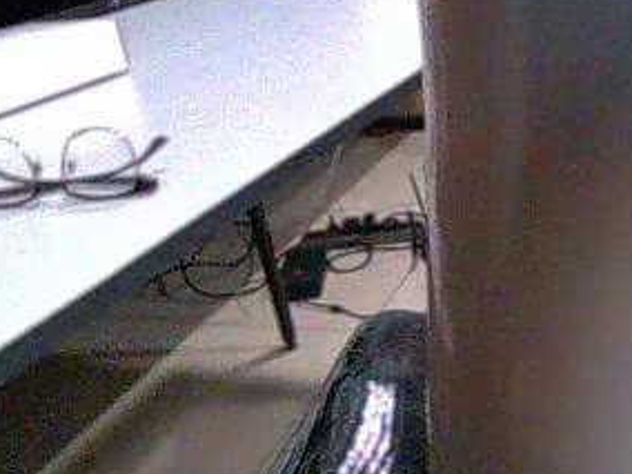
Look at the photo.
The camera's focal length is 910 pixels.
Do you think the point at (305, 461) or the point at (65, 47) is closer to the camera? point at (305, 461)
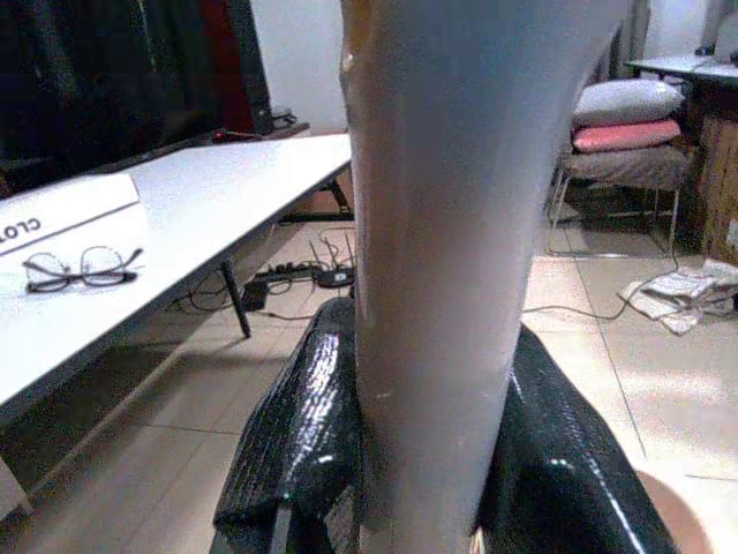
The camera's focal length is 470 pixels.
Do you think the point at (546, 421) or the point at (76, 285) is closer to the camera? point at (546, 421)
